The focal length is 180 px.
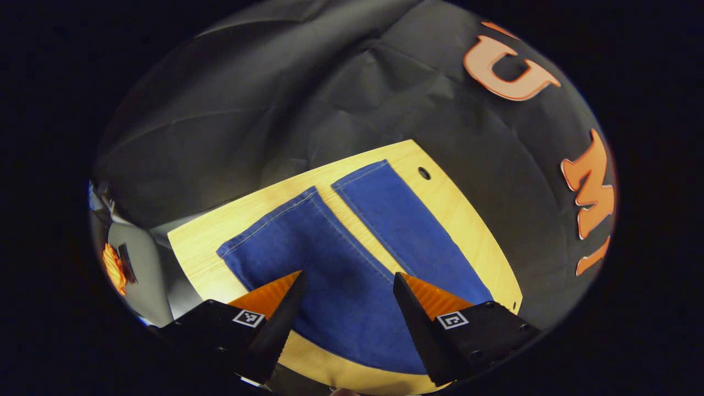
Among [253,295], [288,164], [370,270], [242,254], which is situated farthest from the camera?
[288,164]

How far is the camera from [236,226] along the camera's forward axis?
0.704 feet

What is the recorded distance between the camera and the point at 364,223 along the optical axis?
0.32 meters

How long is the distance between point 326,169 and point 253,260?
0.24m

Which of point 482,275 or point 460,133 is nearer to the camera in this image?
point 482,275

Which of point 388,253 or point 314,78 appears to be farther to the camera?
point 314,78

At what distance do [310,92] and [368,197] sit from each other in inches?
21.09

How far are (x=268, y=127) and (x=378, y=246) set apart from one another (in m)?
0.64

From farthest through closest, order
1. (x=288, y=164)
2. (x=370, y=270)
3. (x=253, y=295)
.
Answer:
(x=288, y=164), (x=370, y=270), (x=253, y=295)

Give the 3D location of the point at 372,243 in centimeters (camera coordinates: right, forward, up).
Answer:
(3.6, 29.8, -8.2)

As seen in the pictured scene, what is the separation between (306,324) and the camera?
18.0 cm

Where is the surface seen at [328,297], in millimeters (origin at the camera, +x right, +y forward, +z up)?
(-34, 217, -155)

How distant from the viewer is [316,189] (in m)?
0.31

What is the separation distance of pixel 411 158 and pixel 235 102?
0.60m

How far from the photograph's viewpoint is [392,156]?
0.48 m

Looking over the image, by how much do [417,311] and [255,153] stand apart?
835mm

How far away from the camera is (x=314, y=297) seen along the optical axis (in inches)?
8.25

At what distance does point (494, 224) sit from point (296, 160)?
3.175ft

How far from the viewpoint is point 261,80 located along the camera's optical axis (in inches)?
13.35

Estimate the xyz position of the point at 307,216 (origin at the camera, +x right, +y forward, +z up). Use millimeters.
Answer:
(-71, 274, -26)

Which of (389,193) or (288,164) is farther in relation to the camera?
(288,164)

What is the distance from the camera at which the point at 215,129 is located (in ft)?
1.29

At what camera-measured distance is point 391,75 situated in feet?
1.62
